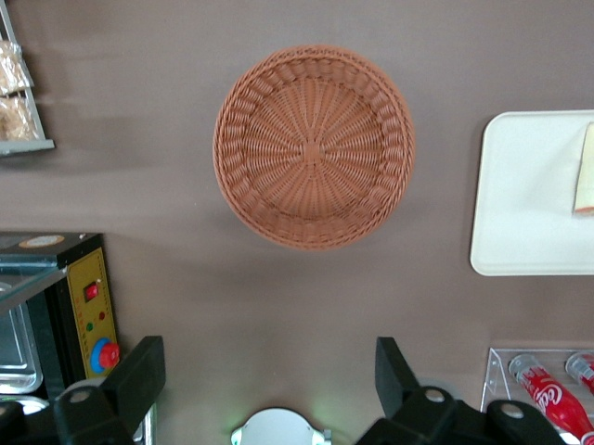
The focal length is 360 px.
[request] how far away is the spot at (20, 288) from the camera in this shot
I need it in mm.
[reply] Around 450 mm
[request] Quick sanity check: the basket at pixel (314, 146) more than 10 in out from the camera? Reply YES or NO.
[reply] YES
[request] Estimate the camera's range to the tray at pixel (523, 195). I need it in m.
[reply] Around 0.577 m
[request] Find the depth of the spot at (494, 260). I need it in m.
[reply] Around 0.610 m
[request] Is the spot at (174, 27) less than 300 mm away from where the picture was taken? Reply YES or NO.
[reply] NO
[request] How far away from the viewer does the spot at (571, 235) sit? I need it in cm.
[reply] Around 59.2 cm
